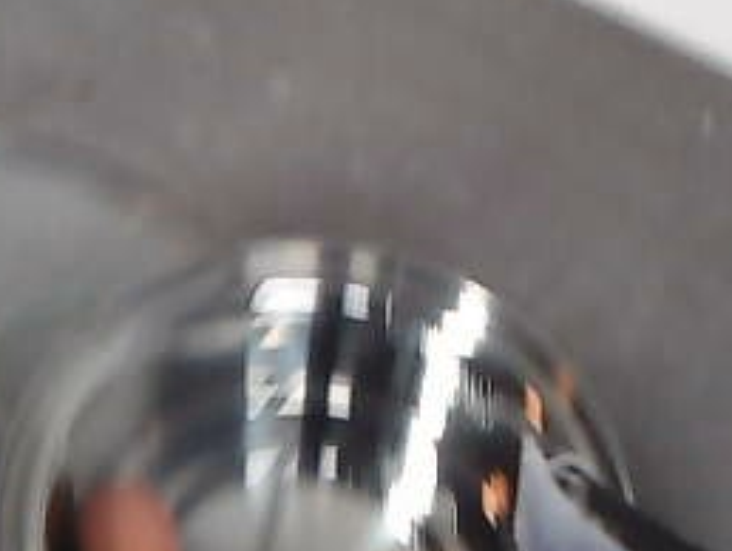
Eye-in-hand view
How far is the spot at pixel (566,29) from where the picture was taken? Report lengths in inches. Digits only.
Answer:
32.3
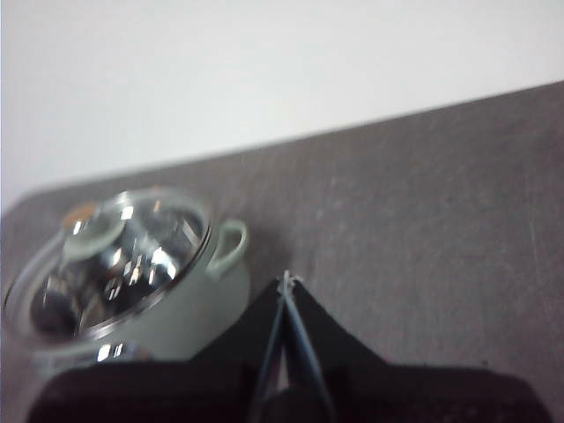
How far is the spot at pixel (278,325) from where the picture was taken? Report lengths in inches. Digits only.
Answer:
4.0
